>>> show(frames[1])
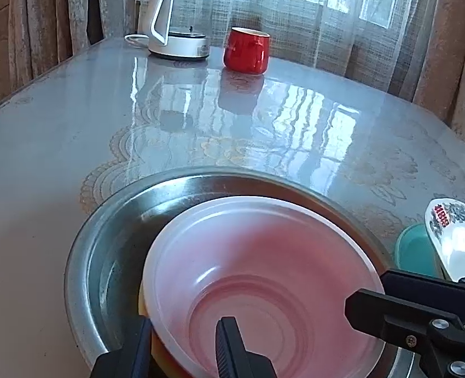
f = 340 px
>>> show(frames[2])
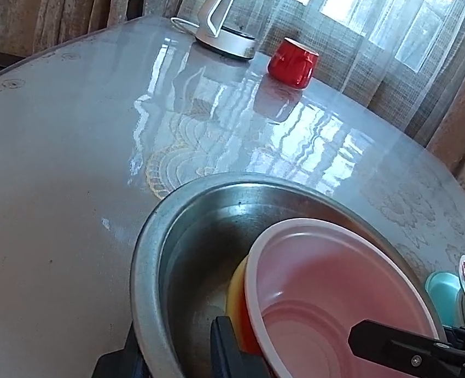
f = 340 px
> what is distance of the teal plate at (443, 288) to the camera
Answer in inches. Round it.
12 inches
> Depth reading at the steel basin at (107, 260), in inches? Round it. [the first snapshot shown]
6 inches
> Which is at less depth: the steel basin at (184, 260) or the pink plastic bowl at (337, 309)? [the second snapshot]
The steel basin
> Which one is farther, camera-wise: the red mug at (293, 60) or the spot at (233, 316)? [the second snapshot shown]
The red mug at (293, 60)
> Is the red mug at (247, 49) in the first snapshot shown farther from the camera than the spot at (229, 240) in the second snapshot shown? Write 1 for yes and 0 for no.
1
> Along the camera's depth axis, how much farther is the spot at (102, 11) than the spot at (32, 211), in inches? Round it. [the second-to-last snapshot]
27 inches
